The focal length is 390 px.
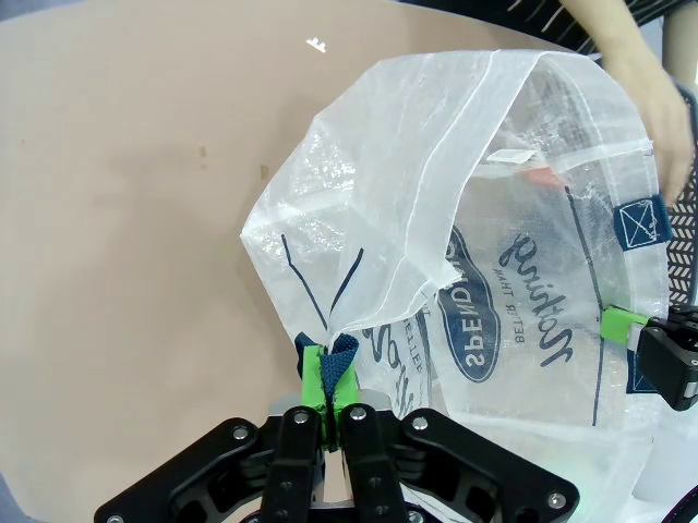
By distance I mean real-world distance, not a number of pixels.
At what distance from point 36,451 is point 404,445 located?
0.44 meters

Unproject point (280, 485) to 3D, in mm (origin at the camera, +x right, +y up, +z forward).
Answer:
(-17, -46, 79)

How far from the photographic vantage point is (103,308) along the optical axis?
0.31 m

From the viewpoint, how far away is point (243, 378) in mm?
365

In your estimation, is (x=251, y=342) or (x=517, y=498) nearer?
(x=517, y=498)

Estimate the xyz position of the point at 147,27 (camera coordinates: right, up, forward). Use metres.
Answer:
(-0.199, 0.240, 0.282)

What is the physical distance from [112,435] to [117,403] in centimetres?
3.9

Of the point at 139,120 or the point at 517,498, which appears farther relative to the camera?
the point at 139,120

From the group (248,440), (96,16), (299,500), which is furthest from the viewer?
(96,16)

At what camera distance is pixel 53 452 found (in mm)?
309

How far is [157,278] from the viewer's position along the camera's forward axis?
1.072 feet

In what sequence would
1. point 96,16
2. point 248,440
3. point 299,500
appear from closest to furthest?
point 299,500
point 248,440
point 96,16

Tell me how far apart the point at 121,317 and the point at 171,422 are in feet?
0.38

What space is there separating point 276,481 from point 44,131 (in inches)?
15.06

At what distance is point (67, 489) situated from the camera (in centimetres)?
31.7

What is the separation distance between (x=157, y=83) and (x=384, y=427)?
0.35 meters

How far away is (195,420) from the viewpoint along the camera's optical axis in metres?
0.36

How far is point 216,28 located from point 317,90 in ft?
0.39

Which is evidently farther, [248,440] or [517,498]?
[248,440]

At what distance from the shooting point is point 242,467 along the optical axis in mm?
96

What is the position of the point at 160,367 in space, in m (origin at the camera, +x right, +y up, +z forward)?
(-0.187, -0.084, 0.339)

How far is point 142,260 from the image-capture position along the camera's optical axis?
32.0 centimetres

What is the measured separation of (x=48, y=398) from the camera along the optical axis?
30.3 cm
